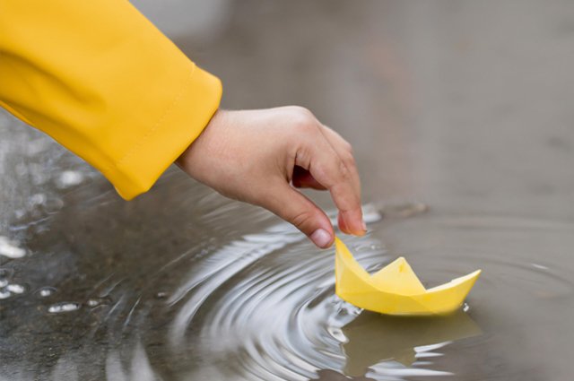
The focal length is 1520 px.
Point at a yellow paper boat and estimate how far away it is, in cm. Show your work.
Pixel: (395, 288)
Edges: (336, 277), (464, 300)
Apparent span = √((464 - 336)² + (300 - 277)²) = 130 px
Real span ≈ 9.0 cm
Distance = focal length · real span / apparent span = 1520 · 9.0 / 130 = 105.2 cm
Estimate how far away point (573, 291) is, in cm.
109.6
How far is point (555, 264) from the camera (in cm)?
114.3
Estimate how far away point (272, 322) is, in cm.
107.3
